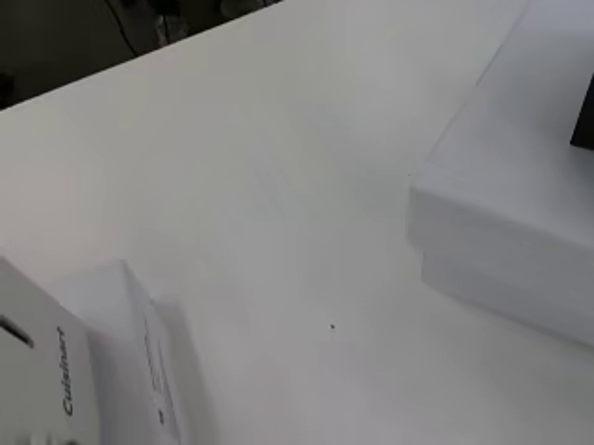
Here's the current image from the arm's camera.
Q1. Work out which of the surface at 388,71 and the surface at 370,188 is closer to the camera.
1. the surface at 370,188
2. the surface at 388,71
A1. 1. the surface at 370,188

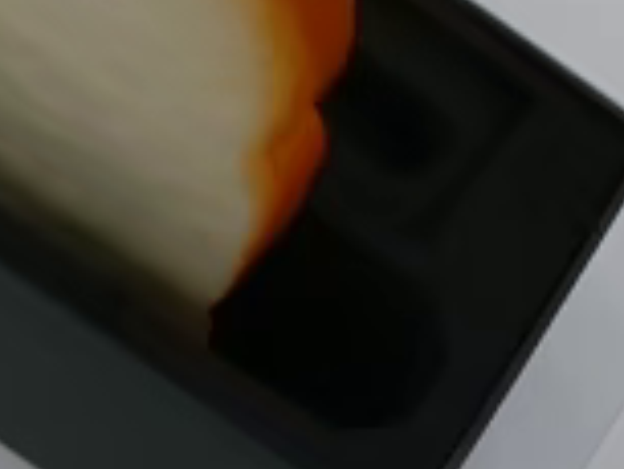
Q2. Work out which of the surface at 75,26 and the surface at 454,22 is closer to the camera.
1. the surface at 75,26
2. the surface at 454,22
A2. 1. the surface at 75,26

